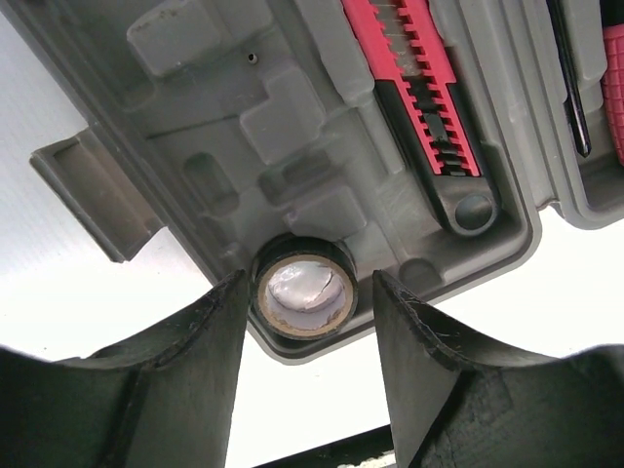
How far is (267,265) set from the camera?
146 millimetres

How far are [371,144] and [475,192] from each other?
0.042 meters

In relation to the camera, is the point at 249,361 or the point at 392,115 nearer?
the point at 392,115

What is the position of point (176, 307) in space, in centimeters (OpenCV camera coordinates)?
(-6.6, 3.5, 18.0)

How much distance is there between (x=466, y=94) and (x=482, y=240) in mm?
57

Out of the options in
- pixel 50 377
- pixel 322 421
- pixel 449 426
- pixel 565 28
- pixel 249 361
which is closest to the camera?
pixel 50 377

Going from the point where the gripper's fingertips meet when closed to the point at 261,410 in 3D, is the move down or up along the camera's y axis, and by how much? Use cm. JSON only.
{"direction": "down", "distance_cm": 8.0}

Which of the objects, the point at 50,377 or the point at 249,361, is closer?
the point at 50,377

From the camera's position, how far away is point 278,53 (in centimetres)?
12.6

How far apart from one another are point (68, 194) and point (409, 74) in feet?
0.376

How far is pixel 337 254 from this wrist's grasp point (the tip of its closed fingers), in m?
0.016

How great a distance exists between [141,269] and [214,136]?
2.89 inches

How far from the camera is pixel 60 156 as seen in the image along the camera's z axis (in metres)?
0.114

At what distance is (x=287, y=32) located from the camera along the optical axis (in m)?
0.124

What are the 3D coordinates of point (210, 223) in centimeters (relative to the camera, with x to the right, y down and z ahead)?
(-4.2, -0.4, 15.3)

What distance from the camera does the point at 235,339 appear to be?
127 millimetres

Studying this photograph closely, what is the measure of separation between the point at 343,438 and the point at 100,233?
7.07 inches

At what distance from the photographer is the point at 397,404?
11.1 cm

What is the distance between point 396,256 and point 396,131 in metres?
0.056

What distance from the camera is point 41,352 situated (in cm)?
18.8

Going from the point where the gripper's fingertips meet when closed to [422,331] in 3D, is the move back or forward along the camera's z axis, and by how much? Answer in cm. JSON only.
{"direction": "back", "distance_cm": 6.2}

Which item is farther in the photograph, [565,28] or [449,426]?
[565,28]

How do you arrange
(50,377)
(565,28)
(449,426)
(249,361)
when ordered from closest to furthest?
(50,377) → (449,426) → (565,28) → (249,361)

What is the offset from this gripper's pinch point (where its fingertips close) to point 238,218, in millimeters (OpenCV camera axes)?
(-29, -25, 3)

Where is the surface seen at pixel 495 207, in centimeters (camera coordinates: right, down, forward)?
(6.7, -1.0, 14.1)

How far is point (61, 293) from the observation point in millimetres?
174

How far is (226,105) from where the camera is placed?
0.436 ft
